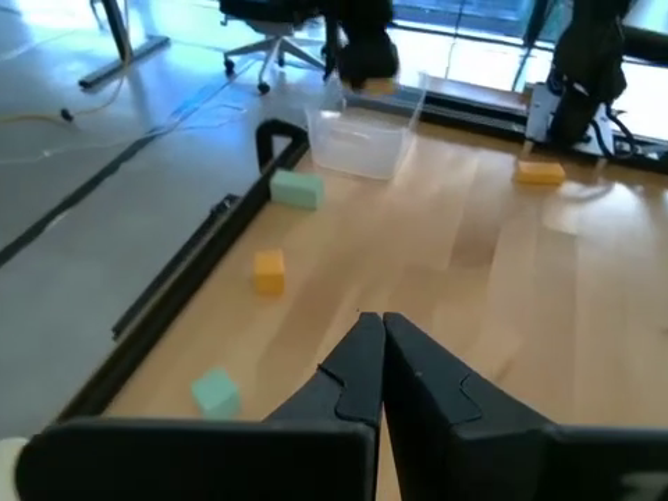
1. please estimate depth for the point at (288, 66)
Answer in a sentence.
Measured from the camera, the point at (288, 66) is 10.2 ft away.
2. What's the depth of the point at (425, 379) in this frame? Answer in a sentence.
The z-distance from the camera to the point at (425, 379) is 0.2 ft.
3. If I'm looking through this camera, how far away is the point at (650, 405)? Answer in a sentence.
Seen from the camera, the point at (650, 405) lies at a depth of 1.3 ft.
4. the point at (567, 255) further from lens than the point at (93, 189)
Yes or no?
No.
5. between the point at (63, 220) and the point at (252, 171) which is further from camera
Answer in a sentence.
Of the point at (63, 220) and the point at (252, 171), the more remote from the camera is the point at (252, 171).
6. How long would a straight line from the point at (650, 405) to the point at (288, 66) be? Answer in a sentence.
A straight line from the point at (650, 405) to the point at (288, 66) would be 10.2 ft long.
